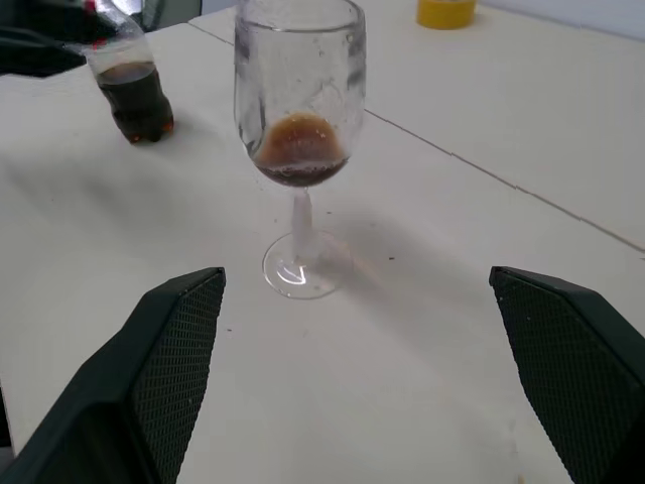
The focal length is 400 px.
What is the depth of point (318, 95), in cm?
17.9
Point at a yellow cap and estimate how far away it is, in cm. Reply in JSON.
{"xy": [435, 14], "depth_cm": 57.2}
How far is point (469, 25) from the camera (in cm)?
59.1
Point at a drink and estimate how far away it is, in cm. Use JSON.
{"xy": [142, 111], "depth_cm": 39.4}
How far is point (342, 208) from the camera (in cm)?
33.5
